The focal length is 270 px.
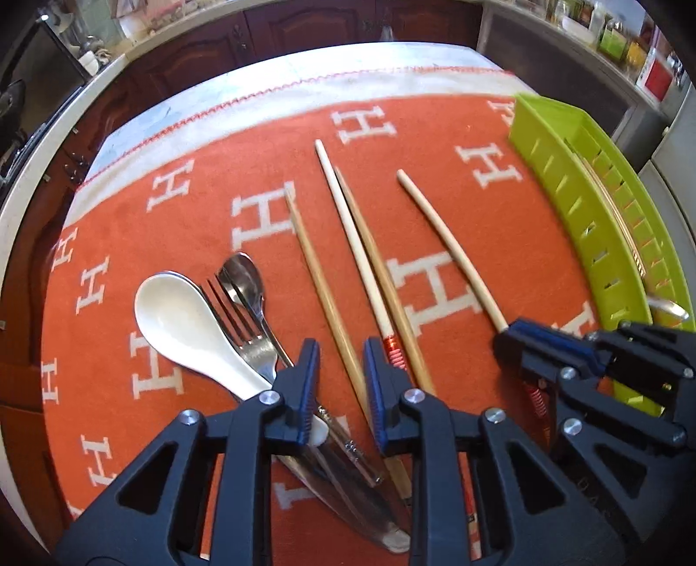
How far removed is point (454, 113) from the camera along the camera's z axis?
0.663 feet

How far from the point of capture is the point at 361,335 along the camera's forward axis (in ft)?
0.428

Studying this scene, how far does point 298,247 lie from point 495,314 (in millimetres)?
117

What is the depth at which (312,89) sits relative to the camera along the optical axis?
0.753 ft

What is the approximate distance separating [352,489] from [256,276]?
0.121 metres

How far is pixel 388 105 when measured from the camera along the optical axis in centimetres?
20.9

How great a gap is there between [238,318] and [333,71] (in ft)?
0.965

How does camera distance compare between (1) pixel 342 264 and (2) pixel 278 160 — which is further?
(2) pixel 278 160

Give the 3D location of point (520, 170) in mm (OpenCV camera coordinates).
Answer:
(146, -84, 171)

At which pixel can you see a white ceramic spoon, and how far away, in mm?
(187, 327), 123 mm

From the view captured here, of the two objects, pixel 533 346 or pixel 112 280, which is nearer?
pixel 533 346

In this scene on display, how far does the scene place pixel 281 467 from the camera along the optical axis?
4.10 inches

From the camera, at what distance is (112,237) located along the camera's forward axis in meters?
0.174

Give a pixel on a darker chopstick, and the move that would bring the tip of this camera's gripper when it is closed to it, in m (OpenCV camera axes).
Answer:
(324,296), offset (-0.008, -0.023, 0.007)

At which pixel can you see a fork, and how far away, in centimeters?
(237, 317), 13.4 centimeters

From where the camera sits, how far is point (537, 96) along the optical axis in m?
0.151

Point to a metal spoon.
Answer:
(244, 278)

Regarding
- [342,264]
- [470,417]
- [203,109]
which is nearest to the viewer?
[470,417]

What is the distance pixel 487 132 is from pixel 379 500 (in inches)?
11.03

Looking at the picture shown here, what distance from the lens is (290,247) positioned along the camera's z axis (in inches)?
6.02

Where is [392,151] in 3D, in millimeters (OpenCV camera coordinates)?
(38, -90, 181)
